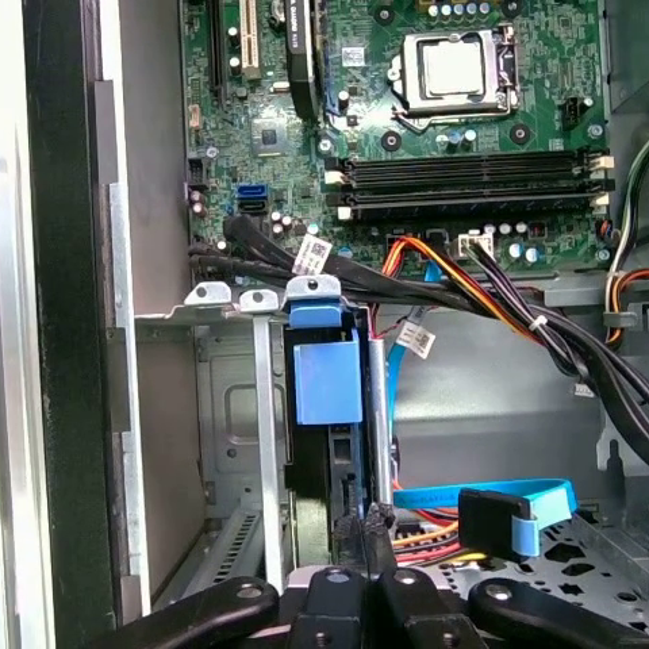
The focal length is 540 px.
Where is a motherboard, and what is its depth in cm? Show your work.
Location: (357, 125)
Opposite edges: (187, 137), (606, 137)
Size in the image = 606 - 187 = 419 px
Real size ~ 24.5 cm
Distance = focal length * real size / size in the image = 540 * 24.5 / 419 = 31.6 cm
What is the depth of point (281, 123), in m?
0.313
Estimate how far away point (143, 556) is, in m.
0.164
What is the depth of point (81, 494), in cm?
15.7
